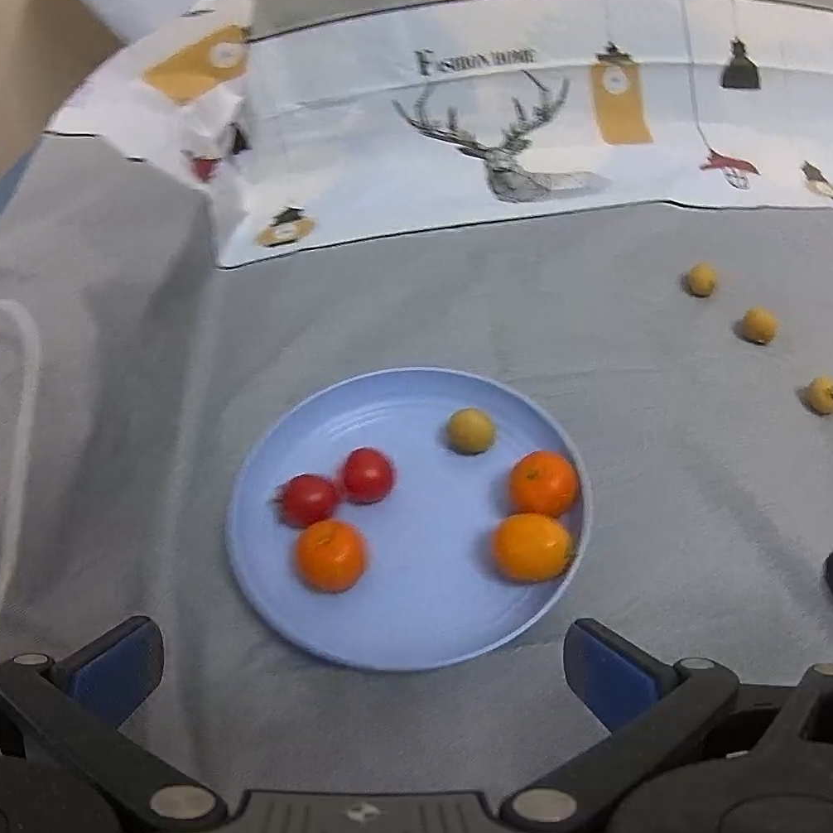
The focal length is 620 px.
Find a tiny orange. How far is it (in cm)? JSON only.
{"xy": [543, 479], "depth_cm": 31.6}
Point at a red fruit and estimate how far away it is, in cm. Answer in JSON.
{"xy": [368, 476], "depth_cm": 34.6}
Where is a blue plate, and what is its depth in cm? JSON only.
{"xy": [433, 603], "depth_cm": 31.4}
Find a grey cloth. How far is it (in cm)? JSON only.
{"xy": [723, 491], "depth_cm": 32.7}
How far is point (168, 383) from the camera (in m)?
0.414
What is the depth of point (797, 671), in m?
0.255
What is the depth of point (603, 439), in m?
0.367
